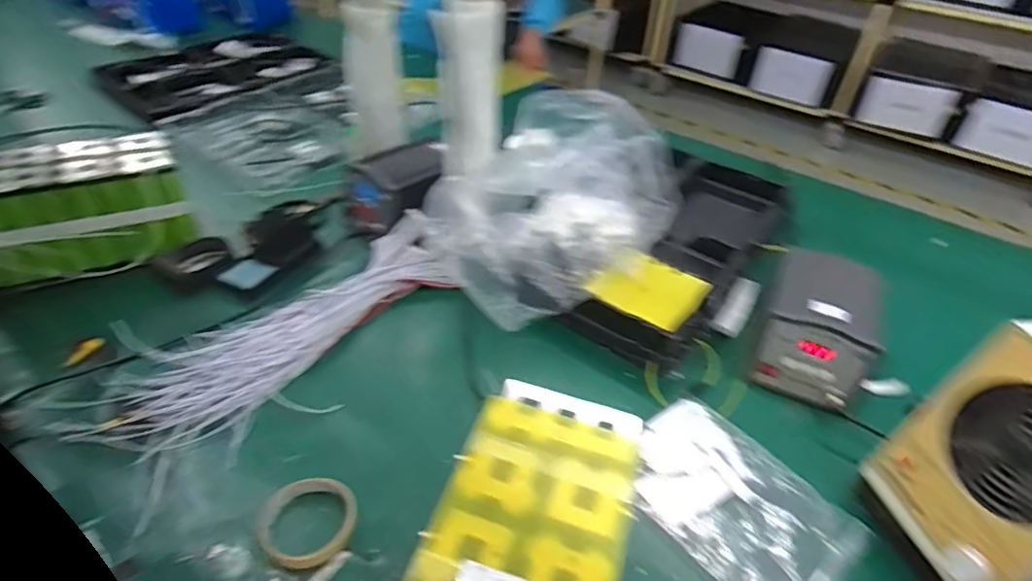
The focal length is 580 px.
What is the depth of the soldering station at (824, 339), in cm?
72.2
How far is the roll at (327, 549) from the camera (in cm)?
56.1
